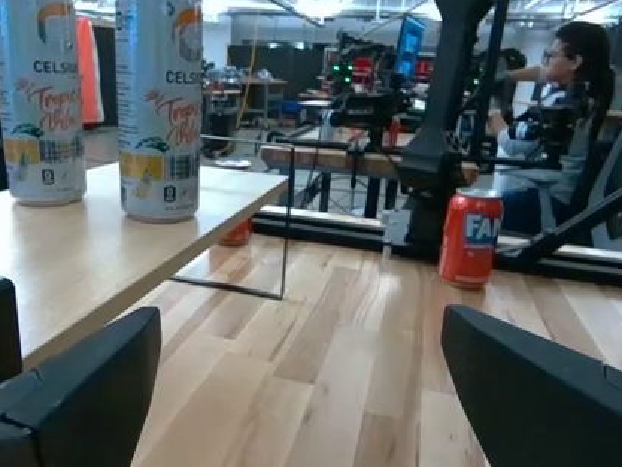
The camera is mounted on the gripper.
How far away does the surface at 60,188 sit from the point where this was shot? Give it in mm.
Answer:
I'd say 349 mm.
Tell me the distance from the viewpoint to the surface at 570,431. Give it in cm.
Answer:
7.2 cm from the camera.
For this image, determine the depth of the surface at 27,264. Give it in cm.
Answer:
The camera is 24.5 cm from the surface at 27,264.
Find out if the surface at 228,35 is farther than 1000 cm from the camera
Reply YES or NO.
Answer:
NO.
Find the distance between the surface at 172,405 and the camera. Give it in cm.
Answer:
Depth: 37.0 cm.
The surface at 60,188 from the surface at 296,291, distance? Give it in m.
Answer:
Close to 0.319 m.
